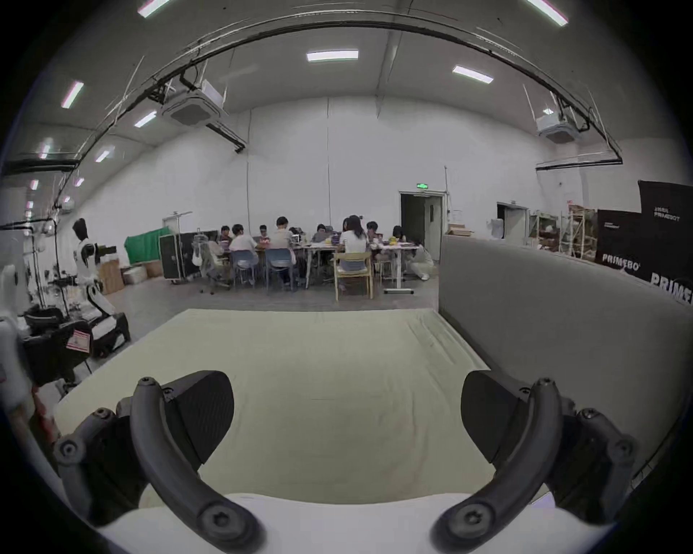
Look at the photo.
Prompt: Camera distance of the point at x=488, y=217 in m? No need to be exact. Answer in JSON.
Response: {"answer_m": 5.8}

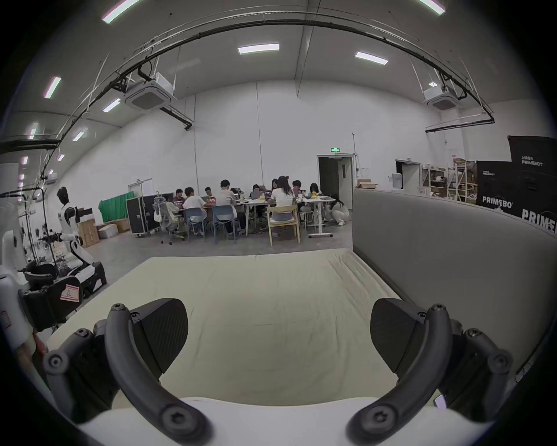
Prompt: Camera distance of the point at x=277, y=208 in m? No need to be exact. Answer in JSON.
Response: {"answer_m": 2.8}

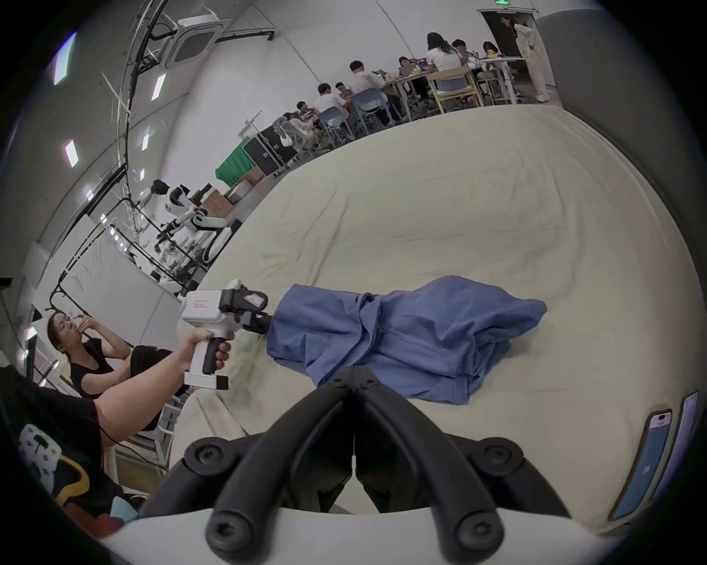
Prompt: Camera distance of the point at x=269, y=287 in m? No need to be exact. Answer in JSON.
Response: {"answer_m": 0.6}

